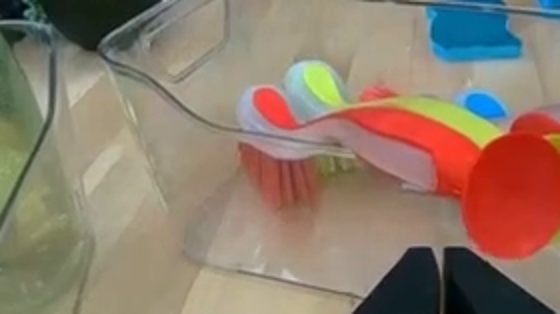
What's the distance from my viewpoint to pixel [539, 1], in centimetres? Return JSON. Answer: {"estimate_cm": 58.5}
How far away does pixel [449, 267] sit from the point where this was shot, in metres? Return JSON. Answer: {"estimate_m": 0.096}
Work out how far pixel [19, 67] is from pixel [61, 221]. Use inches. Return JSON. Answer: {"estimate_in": 2.6}
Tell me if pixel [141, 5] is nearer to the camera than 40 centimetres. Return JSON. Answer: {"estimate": false}
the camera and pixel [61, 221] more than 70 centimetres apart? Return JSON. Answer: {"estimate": false}
